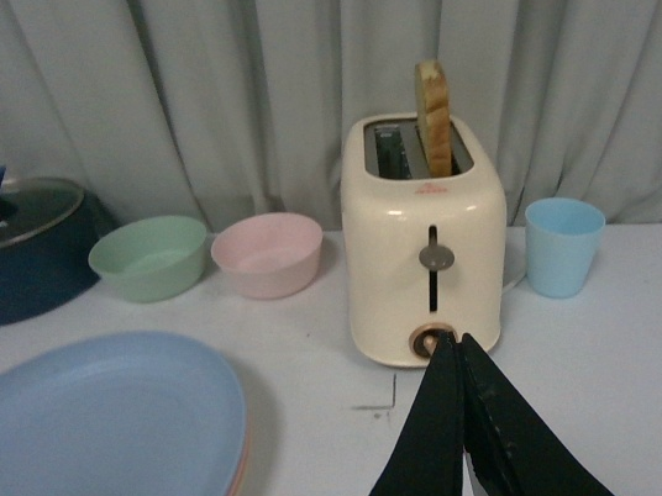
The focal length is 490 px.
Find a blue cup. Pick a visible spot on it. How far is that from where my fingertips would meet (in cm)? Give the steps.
Where the fingertips would meet: at (434, 343), depth ≈ 10.0 cm
Blue cup: at (558, 260), depth ≈ 47.9 cm
Forward = object depth − fingertip depth = 47.9 − 10.0 = 37.9 cm
Right of the fingertips ≈ 15.1 cm
Down from the fingertips ≈ 0.5 cm
Distance = √(forward² + right² + down²) = √(37.9² + 15.1² + 0.5²) = 40.8 cm
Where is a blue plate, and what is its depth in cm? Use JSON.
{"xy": [125, 425], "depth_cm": 37.5}
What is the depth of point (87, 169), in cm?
55.9
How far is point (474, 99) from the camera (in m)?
0.502
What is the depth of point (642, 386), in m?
0.408
